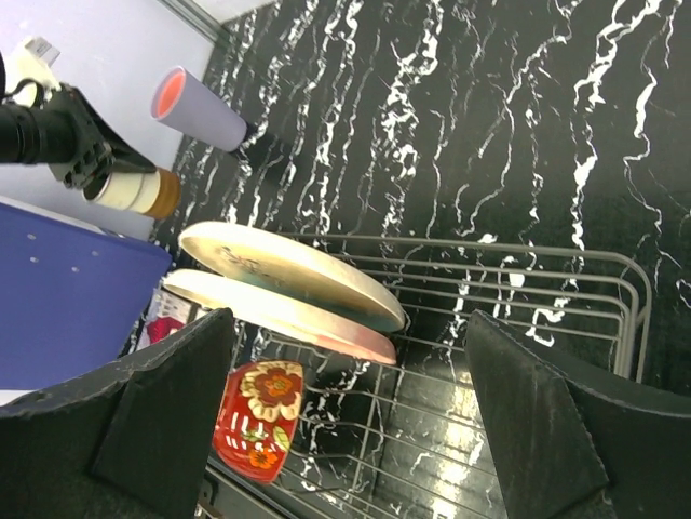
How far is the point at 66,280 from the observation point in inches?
24.50

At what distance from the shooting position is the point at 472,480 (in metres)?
0.352

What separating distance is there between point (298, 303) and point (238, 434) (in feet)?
0.507

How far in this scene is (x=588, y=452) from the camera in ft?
0.233

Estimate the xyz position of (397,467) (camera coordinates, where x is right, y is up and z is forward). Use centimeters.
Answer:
(4.5, -18.9, 39.2)

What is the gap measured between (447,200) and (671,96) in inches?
7.88

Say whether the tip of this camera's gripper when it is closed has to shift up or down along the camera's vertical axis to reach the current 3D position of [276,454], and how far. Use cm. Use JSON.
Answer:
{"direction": "down", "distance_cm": 14.2}

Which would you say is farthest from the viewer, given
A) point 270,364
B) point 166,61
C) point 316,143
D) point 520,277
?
point 166,61

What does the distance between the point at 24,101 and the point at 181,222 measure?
12.25 inches

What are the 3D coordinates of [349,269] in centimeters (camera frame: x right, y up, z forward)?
(0.0, -0.4, 29.7)

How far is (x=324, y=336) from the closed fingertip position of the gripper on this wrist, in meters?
0.149

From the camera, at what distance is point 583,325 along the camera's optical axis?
334 millimetres

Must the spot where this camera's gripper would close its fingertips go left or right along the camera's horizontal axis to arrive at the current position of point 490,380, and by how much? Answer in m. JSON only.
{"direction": "right", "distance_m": 0.042}

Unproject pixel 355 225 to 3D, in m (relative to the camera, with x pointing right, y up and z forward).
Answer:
(0.007, 0.046, 0.501)

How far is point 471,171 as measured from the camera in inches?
16.92

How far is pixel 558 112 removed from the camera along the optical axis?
0.392 m

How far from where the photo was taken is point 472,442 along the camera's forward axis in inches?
14.15

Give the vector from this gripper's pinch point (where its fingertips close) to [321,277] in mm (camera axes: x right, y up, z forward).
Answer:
(-18, 10, 149)

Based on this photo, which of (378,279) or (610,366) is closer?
(610,366)

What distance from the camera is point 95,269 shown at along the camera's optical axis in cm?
64.2

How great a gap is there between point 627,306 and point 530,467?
283 mm

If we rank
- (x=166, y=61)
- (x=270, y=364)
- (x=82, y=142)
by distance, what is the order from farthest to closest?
(x=166, y=61), (x=82, y=142), (x=270, y=364)

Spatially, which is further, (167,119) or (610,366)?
(167,119)

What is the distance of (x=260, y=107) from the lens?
2.255ft

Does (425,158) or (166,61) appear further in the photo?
(166,61)

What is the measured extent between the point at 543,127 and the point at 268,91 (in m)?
0.455

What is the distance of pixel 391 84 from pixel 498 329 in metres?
0.477
